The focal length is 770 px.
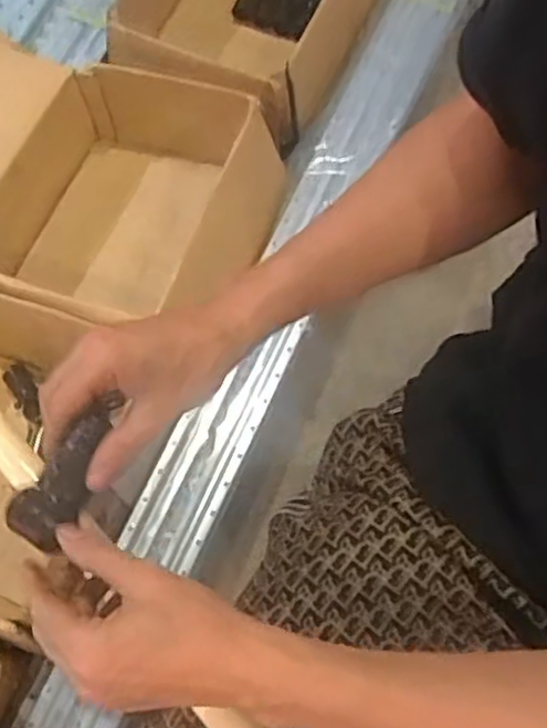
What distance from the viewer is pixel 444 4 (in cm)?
117.3

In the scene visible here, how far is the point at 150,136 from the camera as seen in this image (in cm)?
105.6

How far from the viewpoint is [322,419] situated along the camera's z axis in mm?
1053

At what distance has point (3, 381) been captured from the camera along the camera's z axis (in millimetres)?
923

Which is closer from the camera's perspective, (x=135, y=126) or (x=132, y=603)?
(x=132, y=603)

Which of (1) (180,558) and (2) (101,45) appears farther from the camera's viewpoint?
(2) (101,45)

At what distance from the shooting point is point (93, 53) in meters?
1.07

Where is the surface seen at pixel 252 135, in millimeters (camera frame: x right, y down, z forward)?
(-27, -270, 924)

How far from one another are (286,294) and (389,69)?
754 mm

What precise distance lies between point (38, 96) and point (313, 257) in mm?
670

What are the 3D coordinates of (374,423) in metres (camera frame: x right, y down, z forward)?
(0.068, 0.042, 0.535)

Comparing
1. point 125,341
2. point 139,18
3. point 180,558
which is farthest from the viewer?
point 139,18

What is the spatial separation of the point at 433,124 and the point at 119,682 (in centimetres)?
36.0

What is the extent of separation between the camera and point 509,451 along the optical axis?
455 mm

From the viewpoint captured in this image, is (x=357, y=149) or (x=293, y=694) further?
(x=357, y=149)

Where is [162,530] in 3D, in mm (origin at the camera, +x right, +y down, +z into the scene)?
(-120, 181, 817)

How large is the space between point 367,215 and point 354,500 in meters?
0.19

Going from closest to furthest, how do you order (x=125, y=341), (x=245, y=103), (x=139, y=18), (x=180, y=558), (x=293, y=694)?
1. (x=293, y=694)
2. (x=125, y=341)
3. (x=180, y=558)
4. (x=245, y=103)
5. (x=139, y=18)

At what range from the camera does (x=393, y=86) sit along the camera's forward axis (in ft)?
3.59

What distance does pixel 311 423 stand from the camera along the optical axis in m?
1.05

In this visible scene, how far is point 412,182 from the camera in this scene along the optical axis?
0.47 m

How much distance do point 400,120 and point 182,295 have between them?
0.41 metres

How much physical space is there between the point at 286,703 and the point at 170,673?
6.1 cm
